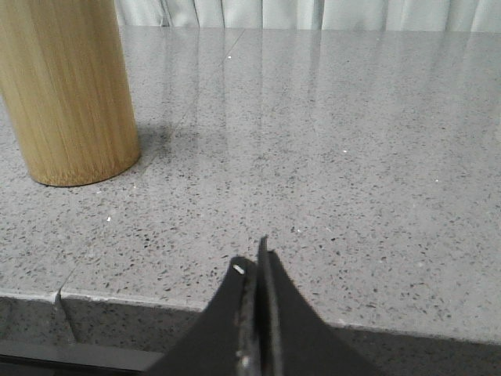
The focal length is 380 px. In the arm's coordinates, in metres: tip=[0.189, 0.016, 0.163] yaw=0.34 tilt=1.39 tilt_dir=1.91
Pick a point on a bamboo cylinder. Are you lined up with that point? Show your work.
Bamboo cylinder: pixel (65, 86)
Where the gripper would land, going straight down: below the image
Gap right in the image ≈ -0.111 m
Gap up in the image ≈ 0.144 m
Image right, in the arm's axes = (cos(yaw), sin(yaw)) = (cos(0.34), sin(0.34)) = (0.943, 0.333)
Image up, in the arm's axes = (-sin(yaw), cos(yaw)) = (-0.333, 0.943)
Move = gap right × image right + gap up × image up = -0.111 × (0.943, 0.333) + 0.144 × (-0.333, 0.943) = (-0.153, 0.099) m
Target = tip + move = (0.189, 0.016) + (-0.153, 0.099) = (0.036, 0.115) m
Distance to move = √((-0.153)² + 0.099²) = 0.182 m
Lined up (within 0.02 m)? 0.182 ≥ 0.02, so no
